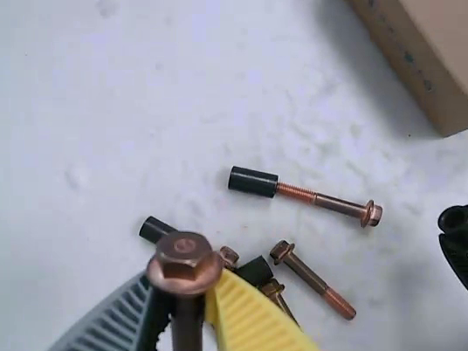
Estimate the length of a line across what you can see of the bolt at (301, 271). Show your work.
Actual size ≈ 7.3 cm
Edge pixels: (275, 245), (349, 319)
Size in pixels = √((349 − 275)² + (319 − 245)²) = 105 px
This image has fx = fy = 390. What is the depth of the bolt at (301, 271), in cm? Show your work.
Depth = focal length × actual size ÷ size in pixels = 390 × 7.3 ÷ 105 = 27.1 cm
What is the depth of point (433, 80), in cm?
25.5
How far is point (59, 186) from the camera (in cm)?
32.9
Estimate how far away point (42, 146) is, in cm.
33.5
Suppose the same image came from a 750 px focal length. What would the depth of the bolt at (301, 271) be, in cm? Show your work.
Depth = focal length × actual size ÷ size in pixels = 750 × 7.3 ÷ 105 = 52.1 cm
